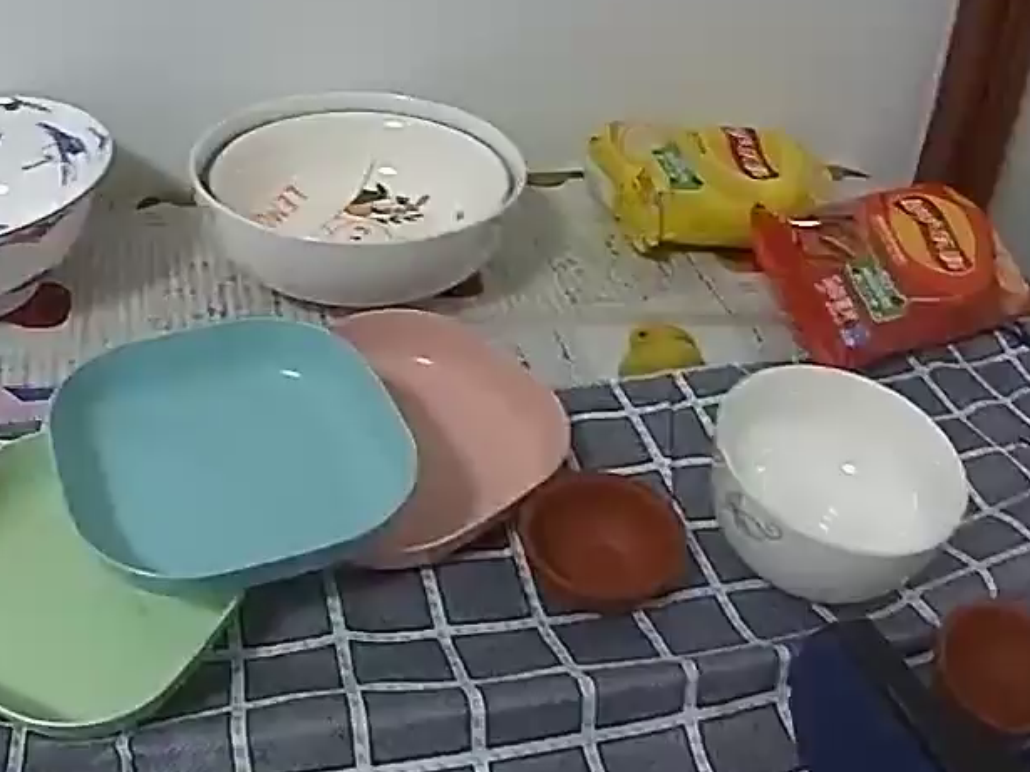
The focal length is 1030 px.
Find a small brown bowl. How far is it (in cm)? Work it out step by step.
Pixel: (602, 541)
Edges: (523, 541), (684, 541)
Size in pixels = 684 - 523 = 161 px
True size ≈ 6.9 cm
Depth = focal length * true size / size in pixels = 1030 * 6.9 / 161 = 44.1 cm
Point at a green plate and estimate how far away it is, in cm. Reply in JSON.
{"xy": [52, 638], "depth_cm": 39.5}
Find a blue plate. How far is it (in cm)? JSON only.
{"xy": [238, 451], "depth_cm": 44.3}
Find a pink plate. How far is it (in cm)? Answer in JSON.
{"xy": [489, 427], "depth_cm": 49.6}
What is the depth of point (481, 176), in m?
0.635
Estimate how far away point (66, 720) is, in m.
0.360
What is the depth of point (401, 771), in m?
0.352
